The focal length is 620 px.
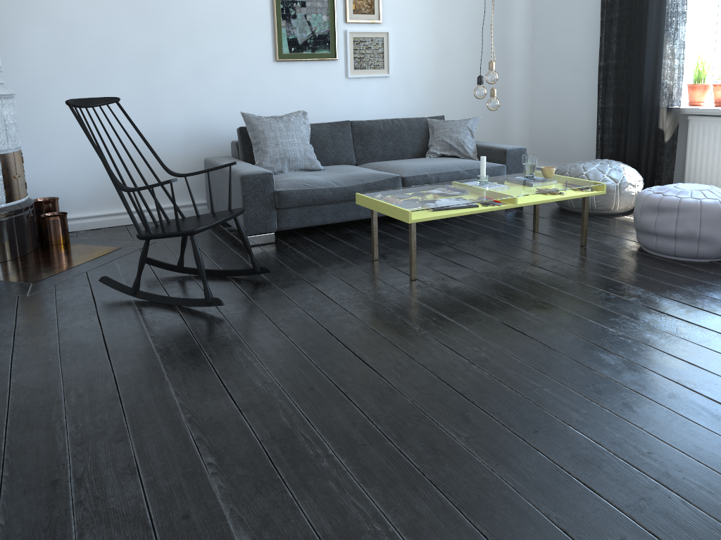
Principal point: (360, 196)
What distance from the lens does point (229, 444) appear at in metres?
1.87

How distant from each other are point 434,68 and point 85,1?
3.00 meters

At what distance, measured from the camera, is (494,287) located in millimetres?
3166

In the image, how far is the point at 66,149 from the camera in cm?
450

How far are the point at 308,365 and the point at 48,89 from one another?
3.18 m

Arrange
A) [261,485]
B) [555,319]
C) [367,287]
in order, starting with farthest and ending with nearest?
[367,287], [555,319], [261,485]

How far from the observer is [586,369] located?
2.27 m

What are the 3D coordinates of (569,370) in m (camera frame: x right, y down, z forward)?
(0.76, 0.64, 2.26)

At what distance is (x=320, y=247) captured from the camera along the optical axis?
13.1 ft

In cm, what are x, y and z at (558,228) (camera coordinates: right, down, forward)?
(138, 23, 430)

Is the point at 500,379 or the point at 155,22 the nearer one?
the point at 500,379

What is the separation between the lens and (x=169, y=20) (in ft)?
15.4

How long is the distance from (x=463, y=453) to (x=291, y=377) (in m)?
0.73

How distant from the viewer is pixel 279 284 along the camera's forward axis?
3298 mm

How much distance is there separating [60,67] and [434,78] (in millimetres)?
3169

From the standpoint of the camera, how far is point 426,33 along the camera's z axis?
18.8 ft

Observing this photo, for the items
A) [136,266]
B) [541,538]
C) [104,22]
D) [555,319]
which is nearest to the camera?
[541,538]

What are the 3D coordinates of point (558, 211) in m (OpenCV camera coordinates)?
(1.54, 0.12, 4.82)

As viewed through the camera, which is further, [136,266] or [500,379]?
[136,266]

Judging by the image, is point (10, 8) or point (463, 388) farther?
point (10, 8)

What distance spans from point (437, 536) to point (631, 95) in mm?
4501

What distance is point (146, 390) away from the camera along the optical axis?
2206mm

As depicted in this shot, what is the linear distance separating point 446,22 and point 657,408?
14.6ft
